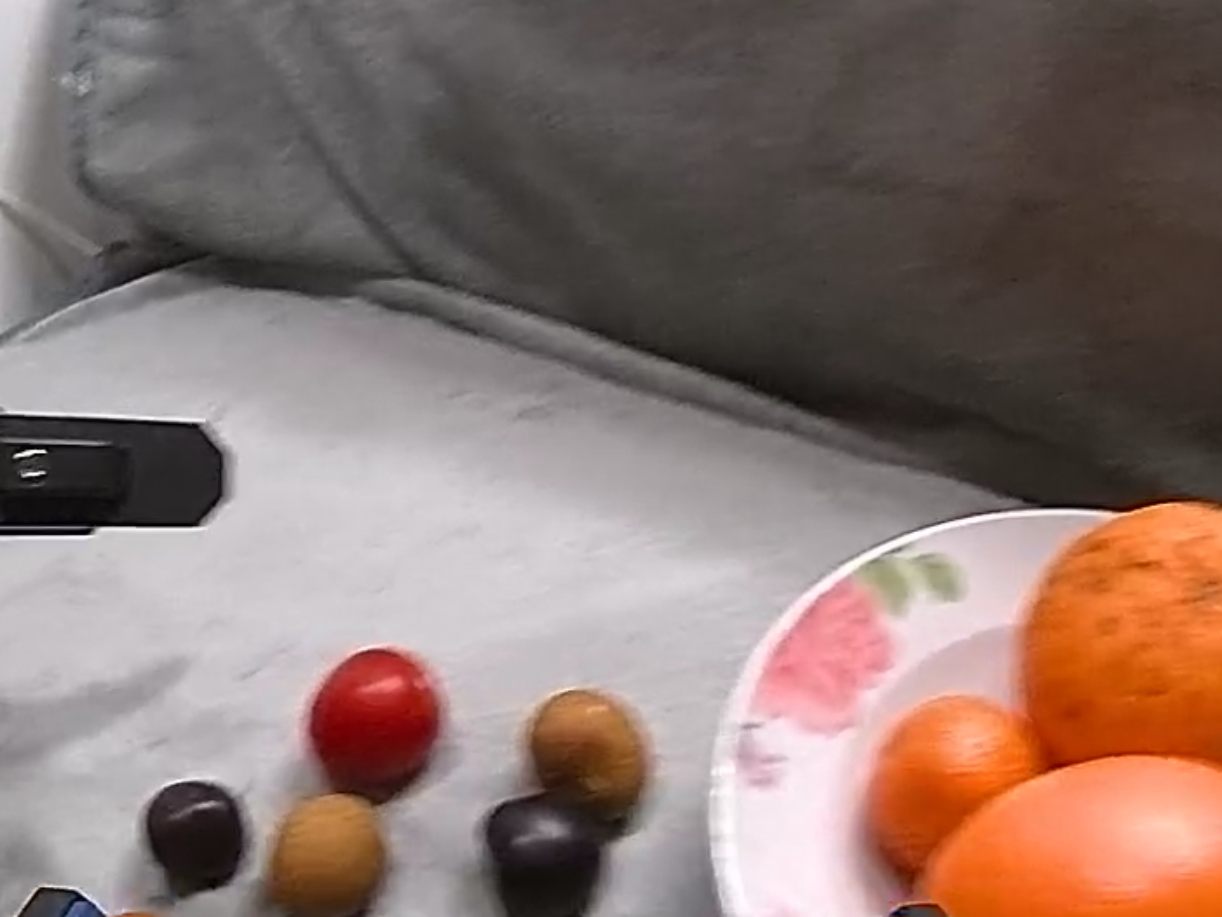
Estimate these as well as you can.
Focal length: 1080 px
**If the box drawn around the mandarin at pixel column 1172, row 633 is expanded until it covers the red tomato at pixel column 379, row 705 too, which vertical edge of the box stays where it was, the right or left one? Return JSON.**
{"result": "right"}

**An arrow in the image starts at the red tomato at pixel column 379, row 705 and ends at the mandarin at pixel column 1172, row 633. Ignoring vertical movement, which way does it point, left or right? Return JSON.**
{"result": "right"}

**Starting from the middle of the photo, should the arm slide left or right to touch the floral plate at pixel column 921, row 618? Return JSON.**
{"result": "right"}

